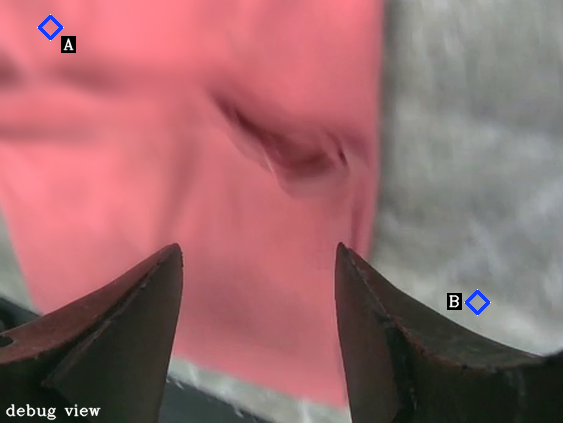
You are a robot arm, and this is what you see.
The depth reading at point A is 0.239 metres.
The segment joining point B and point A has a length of 0.261 metres.
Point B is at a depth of 0.249 metres.
